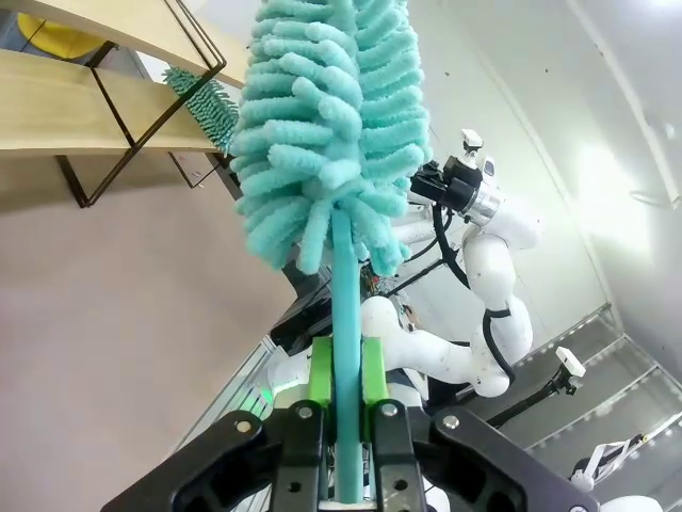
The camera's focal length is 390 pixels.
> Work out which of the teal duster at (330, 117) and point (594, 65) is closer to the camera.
The teal duster at (330, 117) is closest.
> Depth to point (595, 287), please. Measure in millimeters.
I'd estimate 3474 mm.
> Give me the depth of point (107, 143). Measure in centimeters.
48.0 cm, roughly.
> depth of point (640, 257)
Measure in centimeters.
231.0 cm from the camera.
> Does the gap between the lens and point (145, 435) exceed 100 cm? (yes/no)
no
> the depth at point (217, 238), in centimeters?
95.5 cm.
